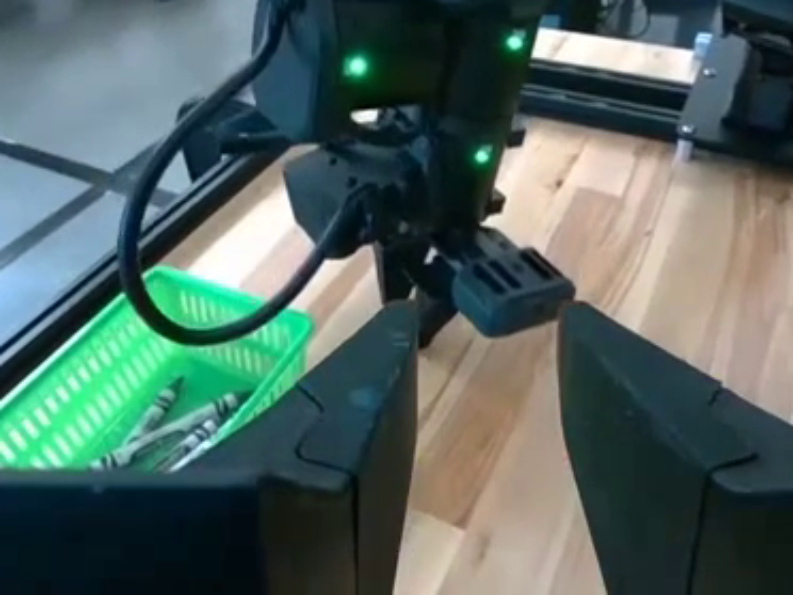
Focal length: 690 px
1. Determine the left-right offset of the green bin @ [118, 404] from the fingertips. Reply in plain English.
Compared with the fingertips, the green bin @ [118, 404] sits off to the side by 182 millimetres left.
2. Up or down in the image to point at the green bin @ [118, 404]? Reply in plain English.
The gripper, to aim squarely at the green bin @ [118, 404], must move in the image down.
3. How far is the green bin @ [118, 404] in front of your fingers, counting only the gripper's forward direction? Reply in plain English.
Looking down the gripper's axis, the fingertips are behind the green bin @ [118, 404] by 221 millimetres.
